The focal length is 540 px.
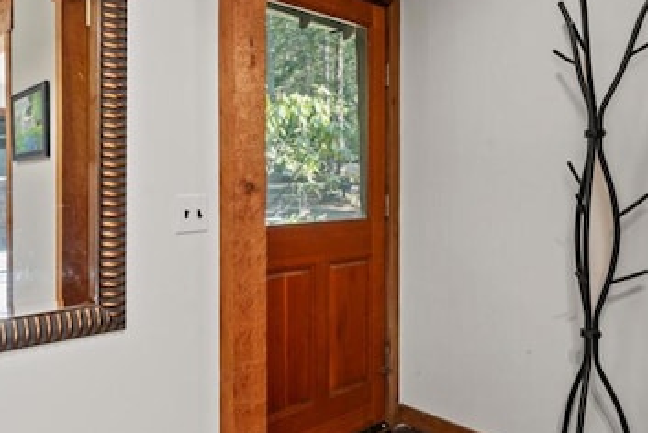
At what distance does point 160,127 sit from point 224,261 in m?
0.49

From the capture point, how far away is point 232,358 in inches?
68.9

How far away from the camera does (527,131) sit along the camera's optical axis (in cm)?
252

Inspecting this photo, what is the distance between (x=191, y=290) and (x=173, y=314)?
0.32ft

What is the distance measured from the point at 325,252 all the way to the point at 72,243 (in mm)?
1362

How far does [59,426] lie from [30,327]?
29cm

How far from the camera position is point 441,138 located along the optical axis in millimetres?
2779

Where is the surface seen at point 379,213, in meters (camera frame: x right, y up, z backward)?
(0.27, 0.01, -2.86)

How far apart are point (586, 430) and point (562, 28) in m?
1.66

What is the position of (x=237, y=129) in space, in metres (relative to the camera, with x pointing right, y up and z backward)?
(-0.29, 0.28, -1.73)

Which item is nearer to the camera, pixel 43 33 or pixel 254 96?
pixel 43 33

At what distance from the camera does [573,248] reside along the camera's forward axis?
2.40 m

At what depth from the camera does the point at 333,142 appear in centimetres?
264

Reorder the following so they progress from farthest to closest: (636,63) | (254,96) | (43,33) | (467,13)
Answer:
(467,13), (636,63), (254,96), (43,33)

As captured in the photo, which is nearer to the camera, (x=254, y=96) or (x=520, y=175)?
(x=254, y=96)

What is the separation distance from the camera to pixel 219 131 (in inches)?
69.3

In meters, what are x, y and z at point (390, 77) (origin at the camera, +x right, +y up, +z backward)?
(0.32, 0.72, -2.86)

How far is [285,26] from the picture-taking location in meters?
2.39

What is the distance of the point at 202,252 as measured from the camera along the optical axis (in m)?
1.72

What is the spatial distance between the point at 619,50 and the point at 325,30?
119 centimetres

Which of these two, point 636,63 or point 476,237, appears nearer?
point 636,63

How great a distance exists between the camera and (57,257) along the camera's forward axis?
1.38 m

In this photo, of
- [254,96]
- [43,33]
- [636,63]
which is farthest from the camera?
[636,63]
